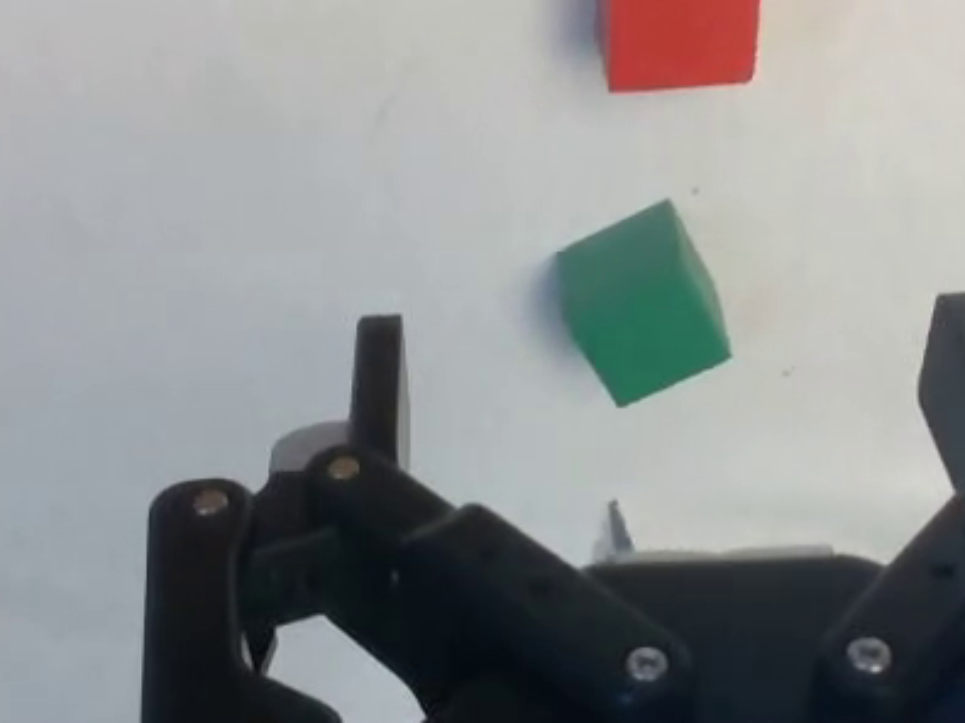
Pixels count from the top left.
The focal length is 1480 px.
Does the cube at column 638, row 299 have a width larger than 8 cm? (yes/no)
no
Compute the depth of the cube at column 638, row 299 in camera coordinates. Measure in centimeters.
56.1 cm
